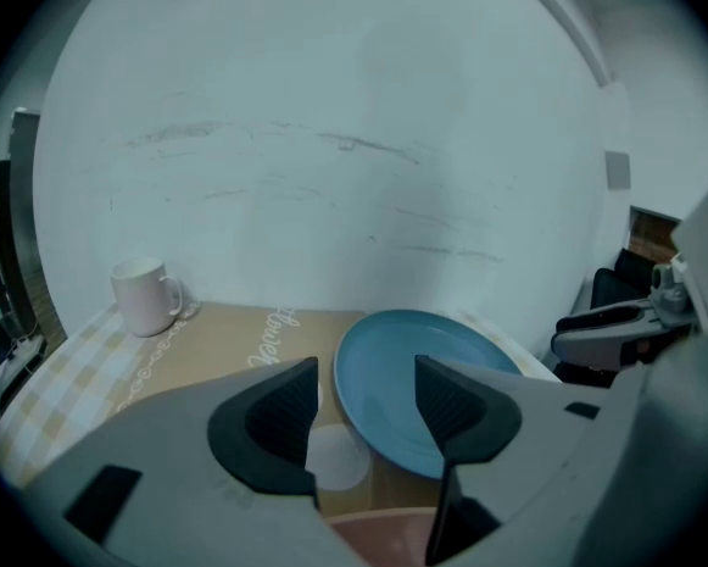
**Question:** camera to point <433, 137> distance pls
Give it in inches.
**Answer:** 9.5 in.

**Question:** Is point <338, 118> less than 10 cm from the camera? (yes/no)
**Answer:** No.

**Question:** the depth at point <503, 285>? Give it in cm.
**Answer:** 41.1 cm.

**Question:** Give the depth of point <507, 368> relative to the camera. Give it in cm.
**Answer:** 19.0 cm.

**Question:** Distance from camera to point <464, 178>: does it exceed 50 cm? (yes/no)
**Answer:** No.

